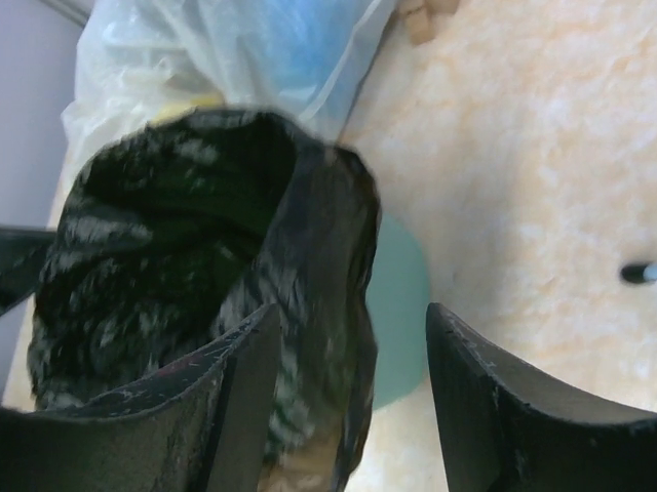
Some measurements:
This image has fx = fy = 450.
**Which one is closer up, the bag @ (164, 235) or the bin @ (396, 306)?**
bag

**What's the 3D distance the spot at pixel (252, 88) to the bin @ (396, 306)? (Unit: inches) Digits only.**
10.5

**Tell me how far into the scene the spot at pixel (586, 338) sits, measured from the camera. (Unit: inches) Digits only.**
14.7

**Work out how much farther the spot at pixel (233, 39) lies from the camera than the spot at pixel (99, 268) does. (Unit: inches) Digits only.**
4.0

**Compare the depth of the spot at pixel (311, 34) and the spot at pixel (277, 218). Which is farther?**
spot at pixel (311, 34)

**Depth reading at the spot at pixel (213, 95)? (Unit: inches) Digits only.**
20.0

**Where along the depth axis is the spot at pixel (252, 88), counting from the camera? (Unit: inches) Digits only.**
18.2

